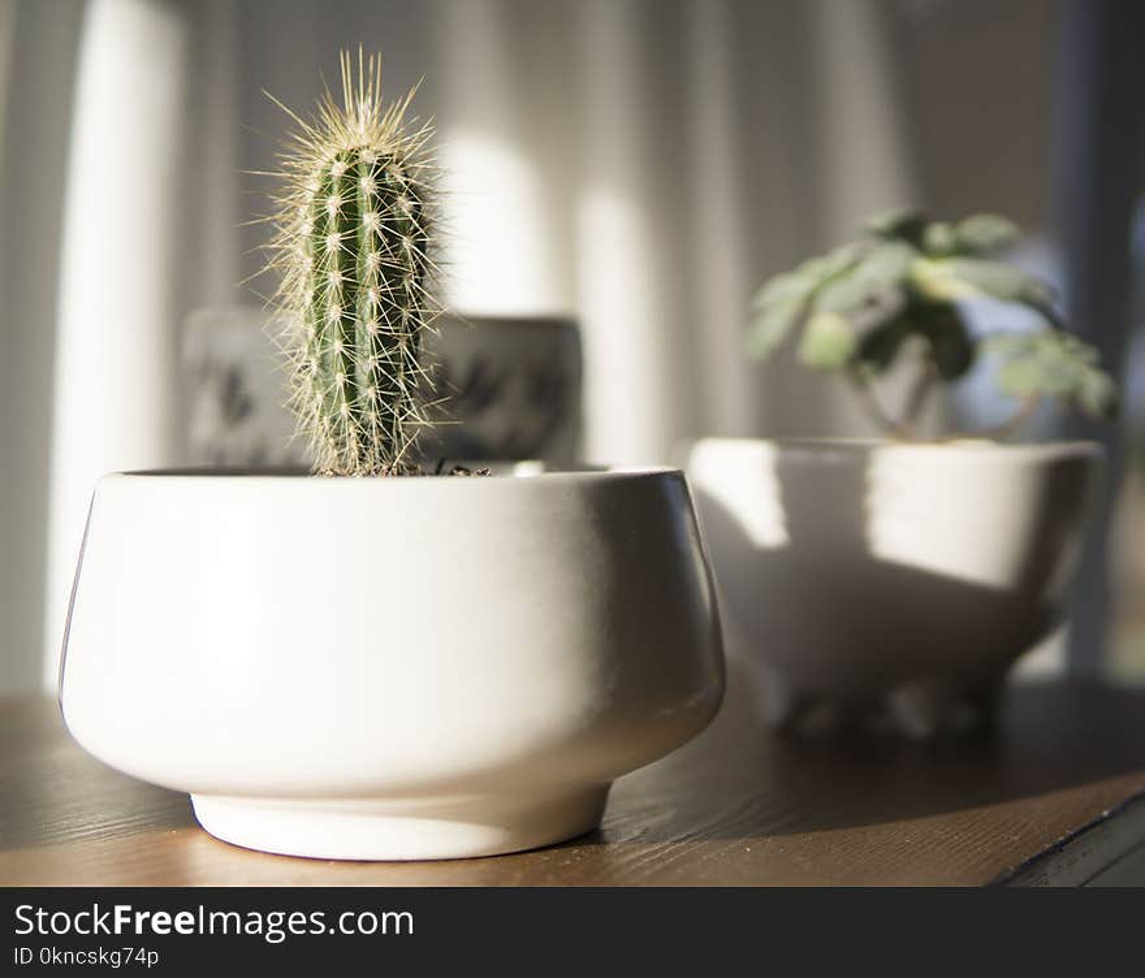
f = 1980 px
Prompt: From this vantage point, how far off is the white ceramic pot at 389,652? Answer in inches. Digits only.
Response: 15.9

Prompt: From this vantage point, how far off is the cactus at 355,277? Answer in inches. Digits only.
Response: 17.6

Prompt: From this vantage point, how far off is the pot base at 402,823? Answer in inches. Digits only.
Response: 16.8

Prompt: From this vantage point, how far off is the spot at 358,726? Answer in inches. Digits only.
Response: 15.9

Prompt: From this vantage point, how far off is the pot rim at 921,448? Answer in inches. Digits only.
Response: 22.7

